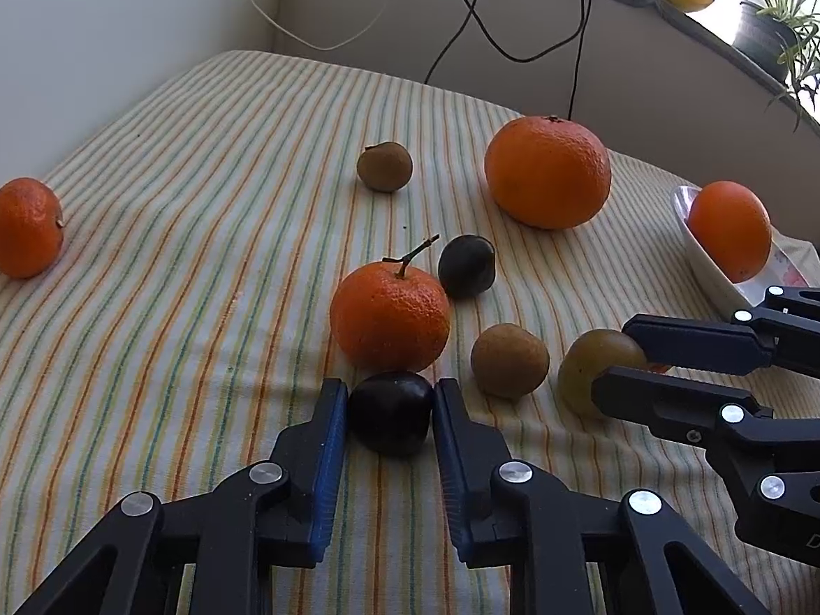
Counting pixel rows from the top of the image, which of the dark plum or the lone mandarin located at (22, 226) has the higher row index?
the dark plum

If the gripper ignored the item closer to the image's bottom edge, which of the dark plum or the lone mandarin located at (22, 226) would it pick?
the lone mandarin

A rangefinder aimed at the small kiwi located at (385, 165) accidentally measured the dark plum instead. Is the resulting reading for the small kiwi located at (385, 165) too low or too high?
too low

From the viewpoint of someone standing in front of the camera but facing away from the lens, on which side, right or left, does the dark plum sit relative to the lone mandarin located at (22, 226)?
right

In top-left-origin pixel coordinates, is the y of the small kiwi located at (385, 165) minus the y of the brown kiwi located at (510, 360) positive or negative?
negative

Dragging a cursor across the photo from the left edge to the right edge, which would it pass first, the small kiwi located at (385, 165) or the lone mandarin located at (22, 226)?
the lone mandarin

